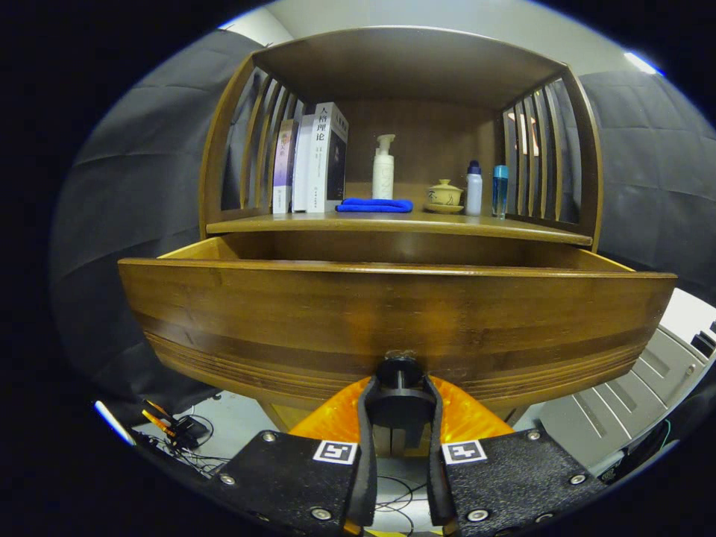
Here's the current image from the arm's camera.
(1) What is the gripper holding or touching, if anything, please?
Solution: The dark round knob
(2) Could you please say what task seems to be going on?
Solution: Opening or closing a drawer
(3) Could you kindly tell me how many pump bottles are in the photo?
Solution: There is one pump bottle.
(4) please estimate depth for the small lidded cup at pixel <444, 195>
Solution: 0.442 m.
